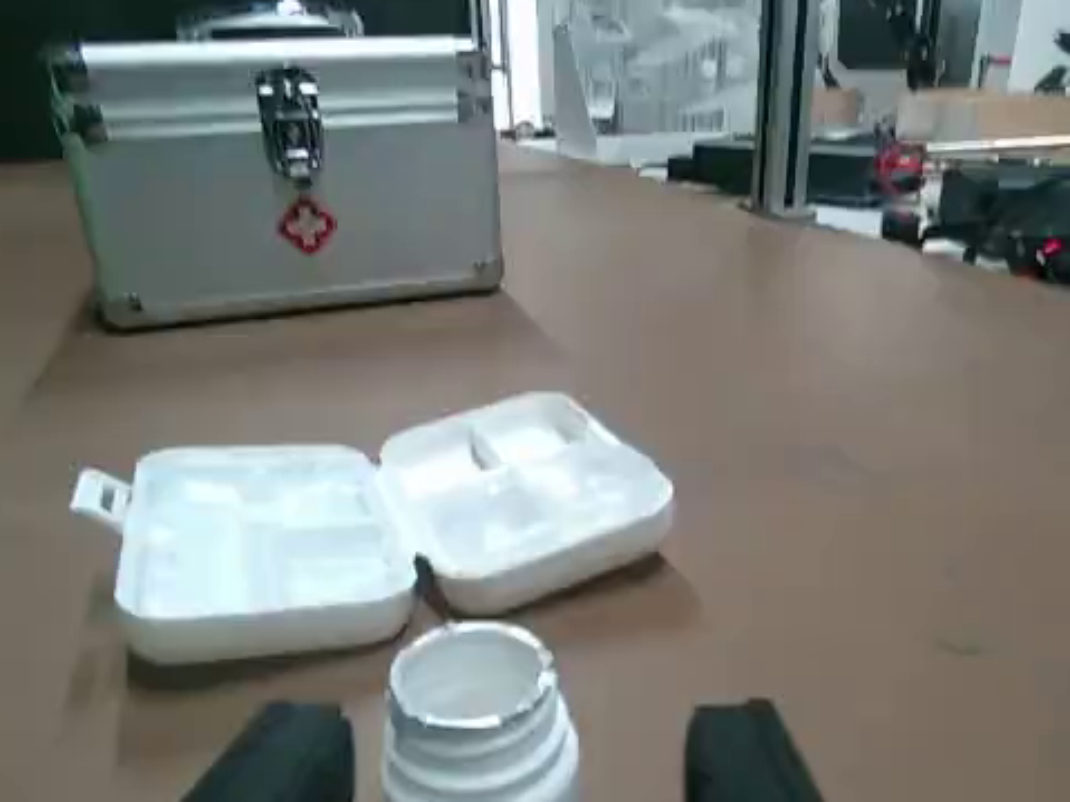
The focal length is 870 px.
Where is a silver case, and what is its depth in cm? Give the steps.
Location: (184, 197)
Endpoints: (77, 190), (495, 149)
Apparent span = √((495 − 77)² + (190 − 149)²) = 420 px
True span ≈ 24.1 cm
Depth = focal length × true span / apparent span = 870 × 24.1 / 420 = 49.9 cm
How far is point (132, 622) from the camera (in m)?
0.204
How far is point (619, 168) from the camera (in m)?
1.215
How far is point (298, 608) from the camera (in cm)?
21.5
